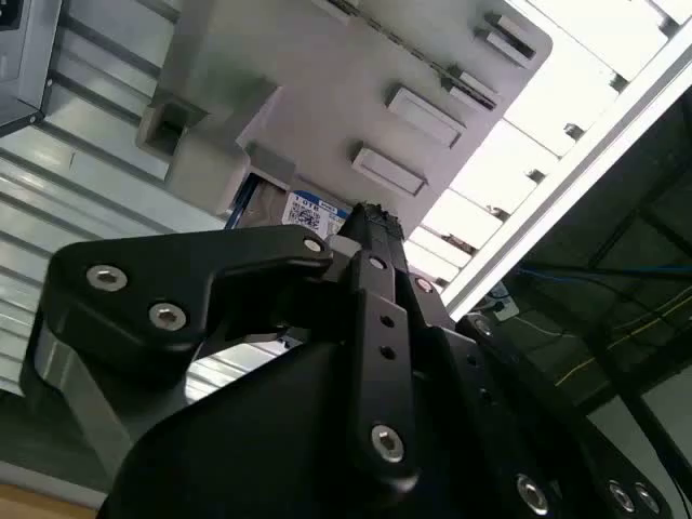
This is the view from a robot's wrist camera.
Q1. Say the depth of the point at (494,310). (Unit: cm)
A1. 137.7 centimeters

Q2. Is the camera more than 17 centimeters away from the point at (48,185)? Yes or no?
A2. yes

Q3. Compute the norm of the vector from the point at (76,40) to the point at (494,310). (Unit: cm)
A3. 131.6 centimeters

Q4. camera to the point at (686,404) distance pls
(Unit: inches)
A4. 54.5 inches

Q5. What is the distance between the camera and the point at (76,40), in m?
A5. 0.285 meters

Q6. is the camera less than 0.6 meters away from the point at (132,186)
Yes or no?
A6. yes

